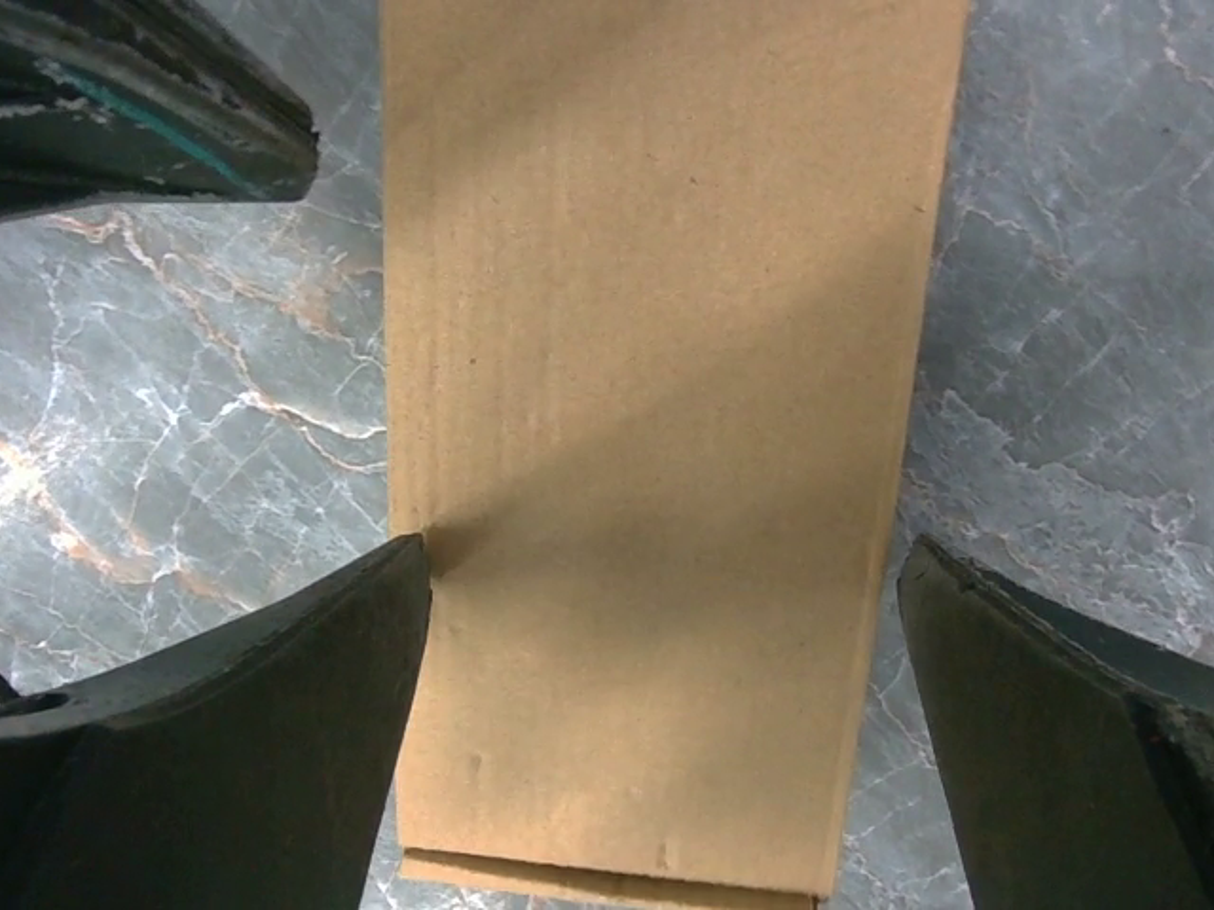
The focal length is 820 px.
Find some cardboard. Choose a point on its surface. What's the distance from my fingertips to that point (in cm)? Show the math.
Where the fingertips would meet: pixel (662, 550), depth ≈ 15.0 cm
Cardboard: pixel (666, 160), depth ≈ 13.1 cm
Forward = object depth - fingertip depth = 13.1 - 15.0 = -1.9 cm
Right of the fingertips ≈ 0.1 cm
Down from the fingertips ≈ -6.4 cm
Distance = √(forward² + right² + down²) = √((-1.9)² + 0.1² + (-6.4)²) = 6.7 cm
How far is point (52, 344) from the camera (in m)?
0.195
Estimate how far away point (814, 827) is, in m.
0.160
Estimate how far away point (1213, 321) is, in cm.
18.7
